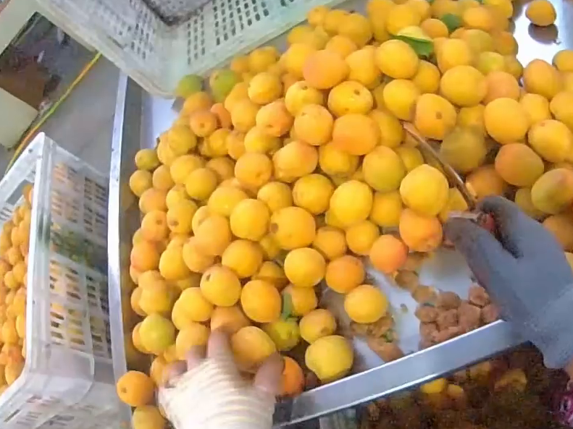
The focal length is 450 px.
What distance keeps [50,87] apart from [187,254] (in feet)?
7.553

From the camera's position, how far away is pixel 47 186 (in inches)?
27.19

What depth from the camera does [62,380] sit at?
53.6 centimetres

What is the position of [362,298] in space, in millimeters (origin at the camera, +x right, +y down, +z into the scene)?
(75, 82, 427)

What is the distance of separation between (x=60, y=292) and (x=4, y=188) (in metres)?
0.359

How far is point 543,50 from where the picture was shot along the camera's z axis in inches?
18.98

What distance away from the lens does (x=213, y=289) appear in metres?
0.437

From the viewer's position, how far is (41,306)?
0.543 m

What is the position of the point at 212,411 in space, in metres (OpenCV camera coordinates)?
(-0.063, 0.158, 0.334)

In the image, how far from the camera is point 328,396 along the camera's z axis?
36.4 cm

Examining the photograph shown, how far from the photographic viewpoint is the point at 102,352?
61.4 centimetres

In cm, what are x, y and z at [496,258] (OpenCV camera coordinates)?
(12.6, 2.4, 24.5)

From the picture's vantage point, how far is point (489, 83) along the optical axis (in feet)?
1.301

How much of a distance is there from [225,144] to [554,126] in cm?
39.5

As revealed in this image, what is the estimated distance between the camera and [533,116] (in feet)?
1.228
